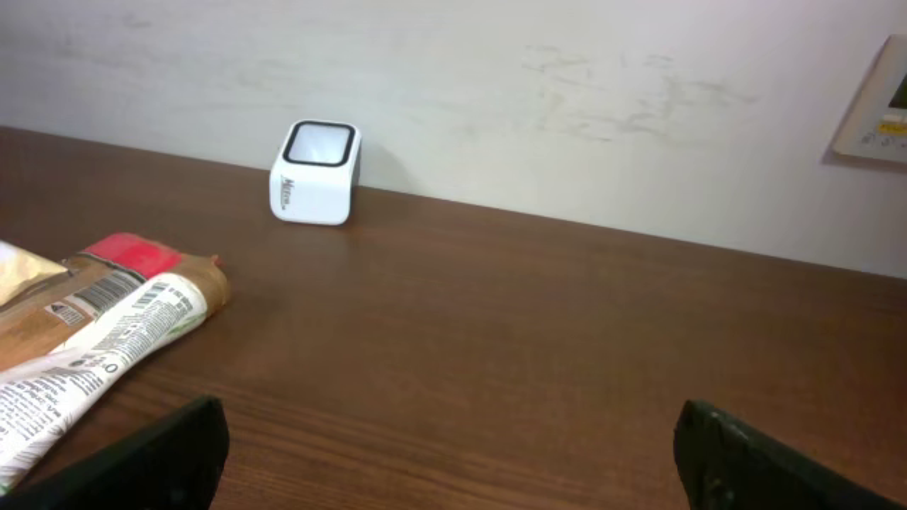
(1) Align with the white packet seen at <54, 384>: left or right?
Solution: My answer: left.
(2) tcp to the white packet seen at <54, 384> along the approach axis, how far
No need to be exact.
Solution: It's 0.13m.
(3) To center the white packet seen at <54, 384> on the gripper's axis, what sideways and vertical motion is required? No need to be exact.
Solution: Move the gripper 0.22m left and 0.10m down.
